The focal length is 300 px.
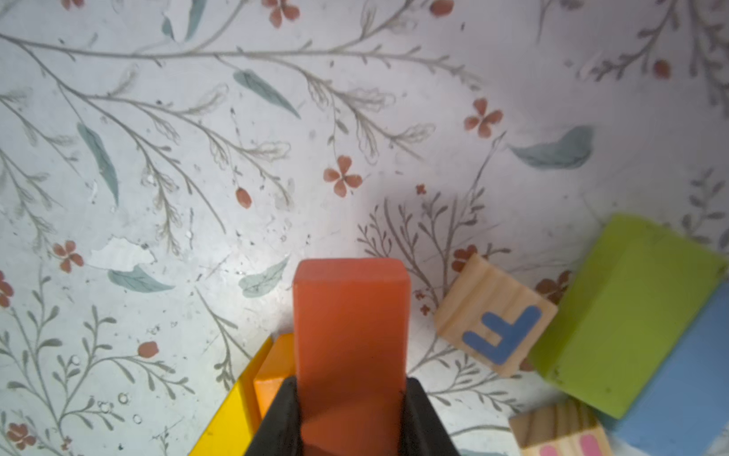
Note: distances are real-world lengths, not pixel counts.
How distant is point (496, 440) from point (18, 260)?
23.2 cm

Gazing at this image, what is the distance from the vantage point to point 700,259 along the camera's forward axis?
0.099m

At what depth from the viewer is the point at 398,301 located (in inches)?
2.93

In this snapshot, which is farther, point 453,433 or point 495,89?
point 453,433

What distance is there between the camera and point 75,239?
131mm

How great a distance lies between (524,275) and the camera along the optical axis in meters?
0.119

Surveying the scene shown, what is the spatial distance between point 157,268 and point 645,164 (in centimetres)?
19.6

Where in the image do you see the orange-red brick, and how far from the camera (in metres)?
(350,325), 0.076 metres

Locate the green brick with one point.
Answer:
(621, 316)

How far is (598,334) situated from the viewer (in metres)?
0.106

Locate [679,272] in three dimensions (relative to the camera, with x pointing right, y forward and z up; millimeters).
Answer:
(101, 100, -13)

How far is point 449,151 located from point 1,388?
24.6cm

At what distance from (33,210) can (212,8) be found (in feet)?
0.392

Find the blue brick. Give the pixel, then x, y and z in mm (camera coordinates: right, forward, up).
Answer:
(705,380), at (115, 106, -48)

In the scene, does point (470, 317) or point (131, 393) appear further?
point (131, 393)

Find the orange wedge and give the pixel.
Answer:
(274, 362)

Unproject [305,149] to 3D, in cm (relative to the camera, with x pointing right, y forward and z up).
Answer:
(-2.3, 11.6, 2.9)

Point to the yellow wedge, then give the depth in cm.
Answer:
(228,431), 10.6 cm

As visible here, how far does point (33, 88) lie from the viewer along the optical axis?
0.121m

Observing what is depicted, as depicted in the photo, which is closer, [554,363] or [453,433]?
[554,363]

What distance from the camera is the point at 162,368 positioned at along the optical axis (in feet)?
0.454

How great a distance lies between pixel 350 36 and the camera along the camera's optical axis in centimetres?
10.9
